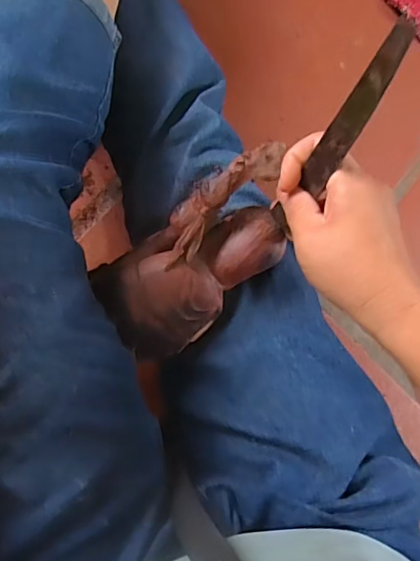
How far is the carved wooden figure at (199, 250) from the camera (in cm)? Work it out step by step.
Endpoints: (98, 301), (284, 144)
True size ≈ 18.0 cm
Size in pixels = √((284 - 98)² + (301 - 144)²) = 243 px
Focal length ≈ 510 px
Distance = focal length · true size / size in pixels = 510 · 18.0 / 243 = 37.8 cm
